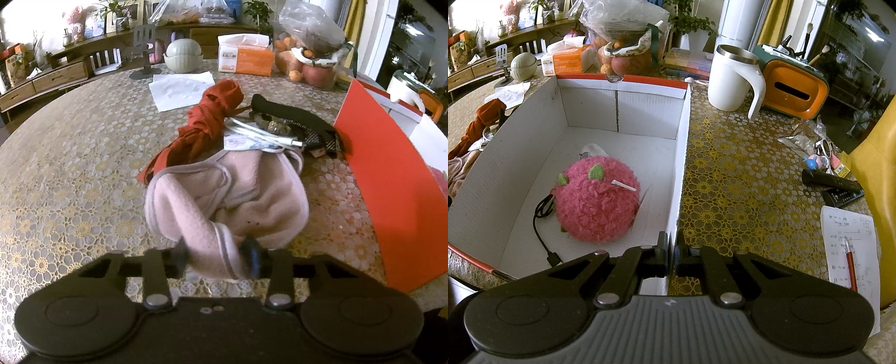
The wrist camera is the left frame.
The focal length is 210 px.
The patterned table located at x=70, y=168 has a depth from the camera of 0.226m.
The depth of the surface at x=141, y=143 is 0.260m.
Of the pink fleece garment located at x=224, y=196 and the rust-red cloth located at x=207, y=122, the camera is closer to the pink fleece garment.
